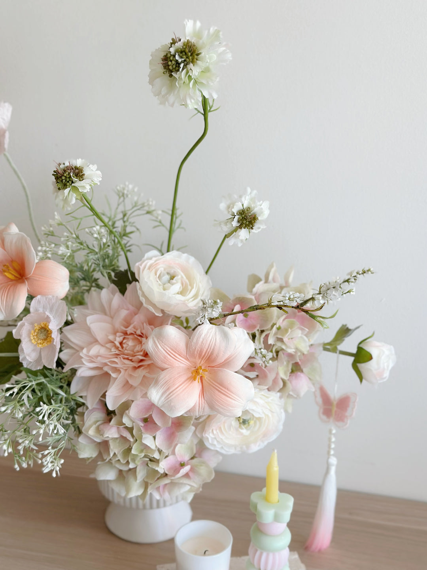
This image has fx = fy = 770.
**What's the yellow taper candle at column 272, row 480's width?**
I'd say 1.2 centimetres.

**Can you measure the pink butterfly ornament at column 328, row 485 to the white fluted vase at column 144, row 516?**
Around 20.2 centimetres, point to point.

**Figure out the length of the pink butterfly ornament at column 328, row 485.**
close to 18.6 centimetres

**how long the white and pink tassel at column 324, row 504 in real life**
It's 13.6 centimetres long.

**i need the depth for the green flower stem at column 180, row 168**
The camera is 72.9 centimetres from the green flower stem at column 180, row 168.

